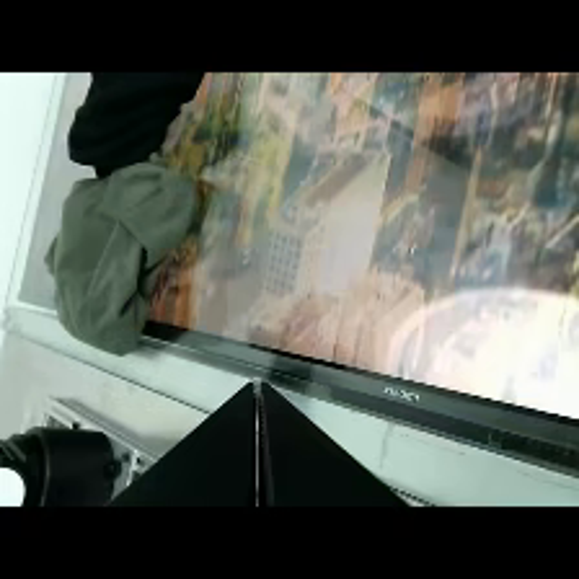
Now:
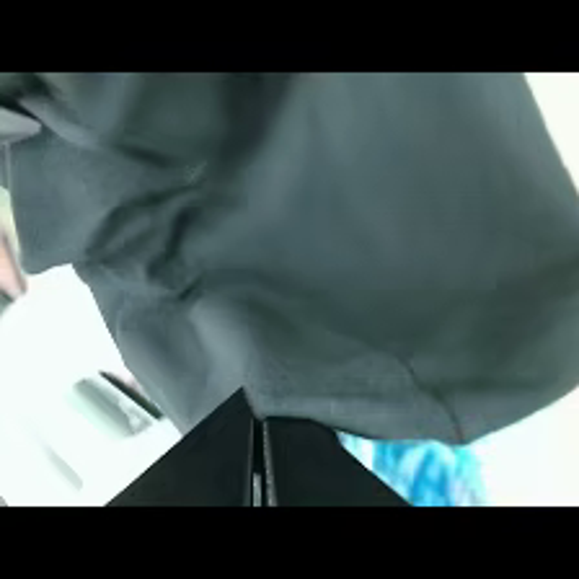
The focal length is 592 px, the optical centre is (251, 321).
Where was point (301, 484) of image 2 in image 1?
on the gripper
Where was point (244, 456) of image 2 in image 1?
on the gripper
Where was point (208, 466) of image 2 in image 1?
on the gripper
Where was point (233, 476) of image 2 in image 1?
on the gripper
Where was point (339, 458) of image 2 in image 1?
on the gripper
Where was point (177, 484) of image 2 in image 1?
on the gripper
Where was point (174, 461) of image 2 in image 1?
on the gripper
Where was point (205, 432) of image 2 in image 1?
on the gripper
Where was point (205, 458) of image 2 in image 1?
on the gripper
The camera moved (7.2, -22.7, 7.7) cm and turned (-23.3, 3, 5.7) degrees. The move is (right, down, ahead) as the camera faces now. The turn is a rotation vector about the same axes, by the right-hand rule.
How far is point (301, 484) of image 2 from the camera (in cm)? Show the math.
In image 1: it moves with the camera, so can't triangulate
Depth by eye ~ 13.3 cm
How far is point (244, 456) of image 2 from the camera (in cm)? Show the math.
In image 1: it moves with the camera, so can't triangulate
Depth by eye ~ 14.3 cm
